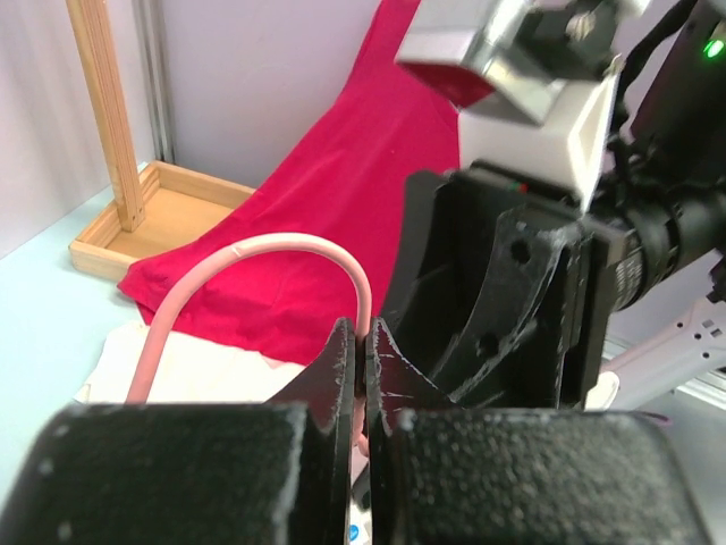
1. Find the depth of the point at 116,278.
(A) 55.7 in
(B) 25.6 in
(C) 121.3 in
B
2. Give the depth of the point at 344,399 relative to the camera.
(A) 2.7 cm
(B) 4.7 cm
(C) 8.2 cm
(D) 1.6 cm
C
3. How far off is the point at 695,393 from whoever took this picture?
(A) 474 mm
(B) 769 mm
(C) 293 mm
B
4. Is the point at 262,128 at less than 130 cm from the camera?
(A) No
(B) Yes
B
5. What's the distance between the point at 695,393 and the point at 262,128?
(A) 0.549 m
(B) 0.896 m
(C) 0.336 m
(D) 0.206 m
B
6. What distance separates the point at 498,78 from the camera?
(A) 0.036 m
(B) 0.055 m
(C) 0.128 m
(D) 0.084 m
C
